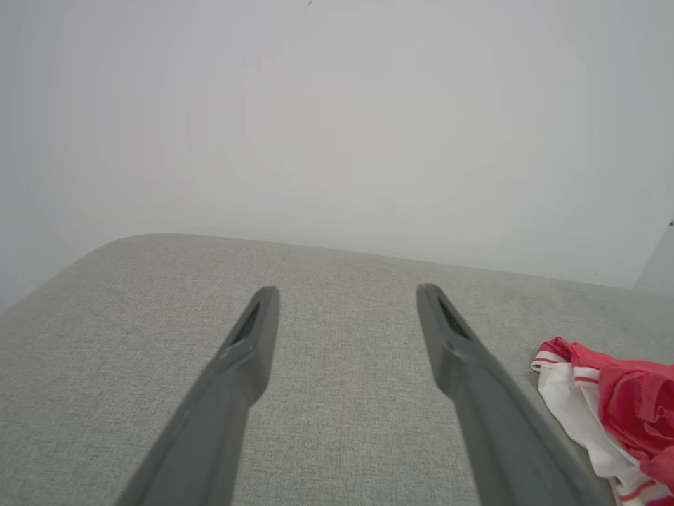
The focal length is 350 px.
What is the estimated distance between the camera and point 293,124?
597 mm

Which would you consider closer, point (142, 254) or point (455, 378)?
point (455, 378)

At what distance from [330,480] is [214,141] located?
1.838ft

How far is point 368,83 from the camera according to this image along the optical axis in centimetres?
56.6

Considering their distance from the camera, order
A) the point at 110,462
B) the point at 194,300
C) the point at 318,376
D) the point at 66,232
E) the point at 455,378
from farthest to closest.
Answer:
the point at 66,232, the point at 194,300, the point at 318,376, the point at 110,462, the point at 455,378

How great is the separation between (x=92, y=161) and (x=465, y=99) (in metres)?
0.676

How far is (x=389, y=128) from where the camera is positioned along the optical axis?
1.976 ft

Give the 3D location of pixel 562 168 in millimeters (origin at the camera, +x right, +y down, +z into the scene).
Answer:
(433, -164, 637)

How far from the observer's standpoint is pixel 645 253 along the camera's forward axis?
0.723m

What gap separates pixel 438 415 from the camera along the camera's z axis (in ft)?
0.857

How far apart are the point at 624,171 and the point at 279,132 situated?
2.197ft

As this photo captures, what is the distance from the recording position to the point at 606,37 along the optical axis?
531 mm

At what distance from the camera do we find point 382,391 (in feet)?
0.910

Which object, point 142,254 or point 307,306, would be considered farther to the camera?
point 142,254

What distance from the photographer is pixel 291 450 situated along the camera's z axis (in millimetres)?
231

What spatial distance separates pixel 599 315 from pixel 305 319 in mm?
344

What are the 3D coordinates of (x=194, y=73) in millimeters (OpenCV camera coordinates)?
(-233, -294, 558)

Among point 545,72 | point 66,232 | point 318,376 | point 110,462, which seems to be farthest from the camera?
point 66,232

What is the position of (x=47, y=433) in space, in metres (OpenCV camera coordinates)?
(-0.188, 0.117, 0.226)

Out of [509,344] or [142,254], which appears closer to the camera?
[509,344]

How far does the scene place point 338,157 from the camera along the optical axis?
624mm

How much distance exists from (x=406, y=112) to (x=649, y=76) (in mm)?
442

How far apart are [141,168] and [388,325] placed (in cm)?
54.6
